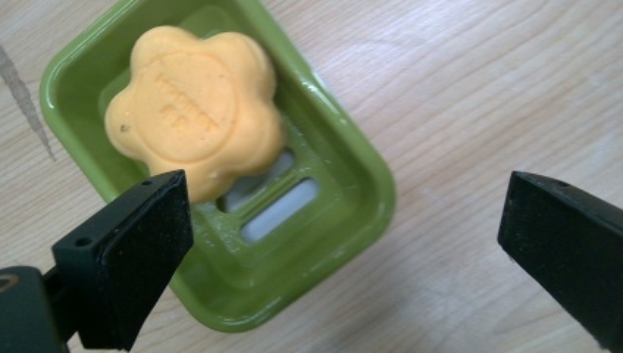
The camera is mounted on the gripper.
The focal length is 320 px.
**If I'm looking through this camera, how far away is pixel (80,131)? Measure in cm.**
12.6 centimetres.

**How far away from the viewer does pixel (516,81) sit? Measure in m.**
0.144 metres.

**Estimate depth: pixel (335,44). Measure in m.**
0.149 metres.

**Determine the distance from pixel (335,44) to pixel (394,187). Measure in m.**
0.075 metres.

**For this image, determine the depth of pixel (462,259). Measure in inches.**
5.8 inches.

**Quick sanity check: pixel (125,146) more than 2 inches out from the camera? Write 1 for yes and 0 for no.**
1

